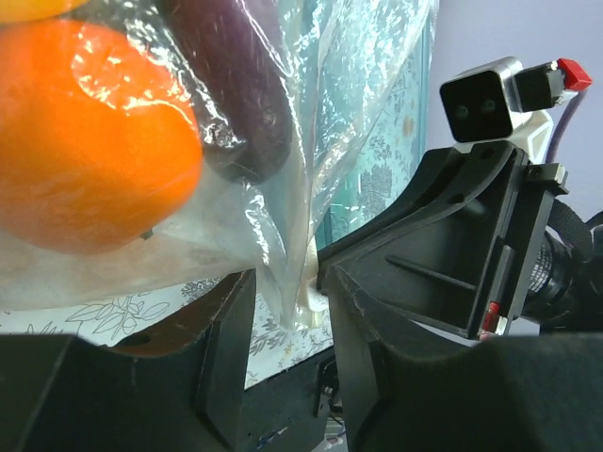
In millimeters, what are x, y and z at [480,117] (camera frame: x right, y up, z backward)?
(113, 68, -222)

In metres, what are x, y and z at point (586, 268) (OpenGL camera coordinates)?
(0.174, -0.023, -0.217)

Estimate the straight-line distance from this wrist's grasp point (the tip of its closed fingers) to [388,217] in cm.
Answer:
6.9

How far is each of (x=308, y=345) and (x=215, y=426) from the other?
14.03 inches

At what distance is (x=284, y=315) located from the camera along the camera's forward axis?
0.16 m

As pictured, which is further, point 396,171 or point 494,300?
point 396,171

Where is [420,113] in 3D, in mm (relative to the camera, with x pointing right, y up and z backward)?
(248, 227, -720)

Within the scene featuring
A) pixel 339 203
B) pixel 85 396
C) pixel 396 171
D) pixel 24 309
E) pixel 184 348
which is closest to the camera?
pixel 85 396

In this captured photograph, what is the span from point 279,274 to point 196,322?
70 mm

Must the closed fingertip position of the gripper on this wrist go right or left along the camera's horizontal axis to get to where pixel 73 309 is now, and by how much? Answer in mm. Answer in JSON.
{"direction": "left", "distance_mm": 109}

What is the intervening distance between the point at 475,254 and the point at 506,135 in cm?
8.3

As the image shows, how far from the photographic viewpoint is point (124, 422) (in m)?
0.04

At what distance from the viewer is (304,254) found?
0.503ft

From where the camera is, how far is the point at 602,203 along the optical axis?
62.1 cm

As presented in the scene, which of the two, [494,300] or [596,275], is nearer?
[494,300]

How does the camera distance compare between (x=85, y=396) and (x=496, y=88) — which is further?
(x=496, y=88)

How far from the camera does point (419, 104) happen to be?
0.70m

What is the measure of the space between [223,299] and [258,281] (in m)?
0.06

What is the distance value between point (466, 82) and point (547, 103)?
4.4 centimetres

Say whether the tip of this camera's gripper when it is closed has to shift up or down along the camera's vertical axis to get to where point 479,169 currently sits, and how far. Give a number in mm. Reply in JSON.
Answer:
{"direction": "up", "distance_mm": 48}

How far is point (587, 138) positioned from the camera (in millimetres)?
636

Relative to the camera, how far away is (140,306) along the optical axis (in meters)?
0.22

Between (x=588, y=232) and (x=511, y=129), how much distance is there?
0.07 metres

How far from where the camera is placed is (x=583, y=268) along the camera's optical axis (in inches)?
8.62

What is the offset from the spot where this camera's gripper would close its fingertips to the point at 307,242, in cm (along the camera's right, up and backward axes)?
(0.7, 1.3, -0.4)

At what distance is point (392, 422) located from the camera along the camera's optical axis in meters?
0.06

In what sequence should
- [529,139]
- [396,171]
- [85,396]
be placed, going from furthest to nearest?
[396,171] > [529,139] > [85,396]
